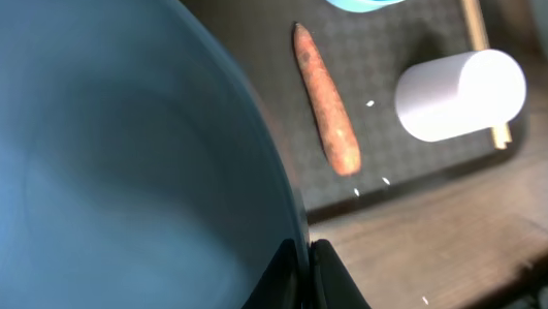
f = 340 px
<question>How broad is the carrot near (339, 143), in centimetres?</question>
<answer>2.4</answer>
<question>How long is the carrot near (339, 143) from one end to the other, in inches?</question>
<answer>5.3</answer>
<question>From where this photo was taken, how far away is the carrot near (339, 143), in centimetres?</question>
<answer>28.1</answer>
